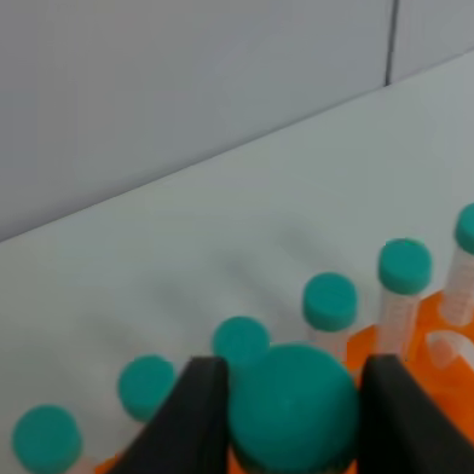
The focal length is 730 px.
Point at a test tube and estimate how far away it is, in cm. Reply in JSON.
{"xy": [330, 299], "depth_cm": 26.1}
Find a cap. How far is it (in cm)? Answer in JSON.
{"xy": [45, 437], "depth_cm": 22.2}
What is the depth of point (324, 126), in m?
0.500
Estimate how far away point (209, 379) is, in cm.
11.0
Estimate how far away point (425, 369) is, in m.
0.329
